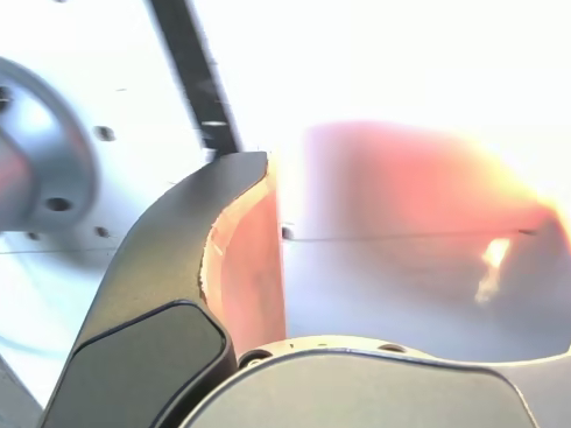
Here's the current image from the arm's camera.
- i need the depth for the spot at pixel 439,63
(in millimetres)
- Looks like 170 mm.
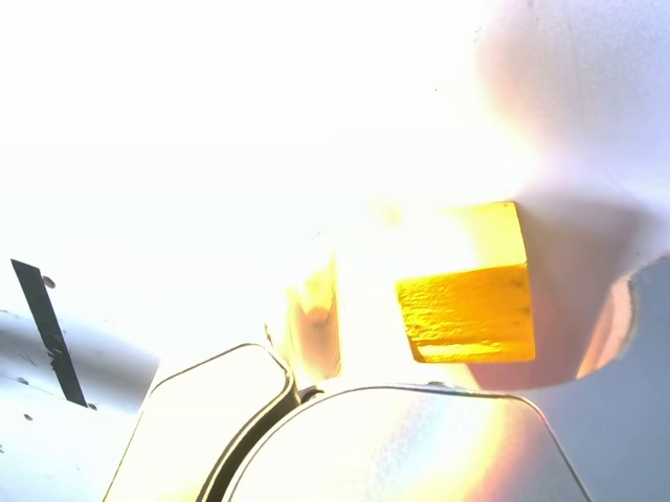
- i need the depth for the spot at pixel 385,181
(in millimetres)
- Looks like 155 mm.
